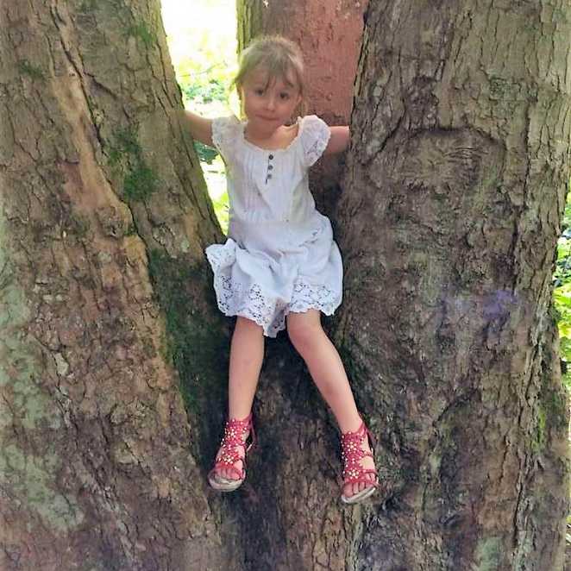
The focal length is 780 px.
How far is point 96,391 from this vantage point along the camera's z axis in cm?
218

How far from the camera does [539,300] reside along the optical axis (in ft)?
7.58

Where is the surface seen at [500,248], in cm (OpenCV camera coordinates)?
(62, -10, 222)

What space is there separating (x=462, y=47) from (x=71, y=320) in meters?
1.30

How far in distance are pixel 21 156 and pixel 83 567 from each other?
1.27 m

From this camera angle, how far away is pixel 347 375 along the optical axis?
239 centimetres

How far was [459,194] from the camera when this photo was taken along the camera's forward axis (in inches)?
86.8

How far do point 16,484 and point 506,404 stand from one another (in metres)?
1.48

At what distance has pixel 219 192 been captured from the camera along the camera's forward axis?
547 cm

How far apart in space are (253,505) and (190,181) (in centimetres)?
105

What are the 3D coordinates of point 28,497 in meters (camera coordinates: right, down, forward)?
(-0.75, 0.62, 2.27)

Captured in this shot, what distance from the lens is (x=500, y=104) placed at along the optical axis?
6.98ft

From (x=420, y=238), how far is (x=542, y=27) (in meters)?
0.66

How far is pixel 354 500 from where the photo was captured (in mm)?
2279

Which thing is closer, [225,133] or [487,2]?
[487,2]

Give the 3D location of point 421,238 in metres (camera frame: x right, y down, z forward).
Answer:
(0.40, -0.14, 2.27)

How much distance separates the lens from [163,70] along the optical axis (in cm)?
231

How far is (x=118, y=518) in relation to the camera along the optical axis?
2322 mm

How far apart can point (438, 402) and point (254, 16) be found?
58.7 inches
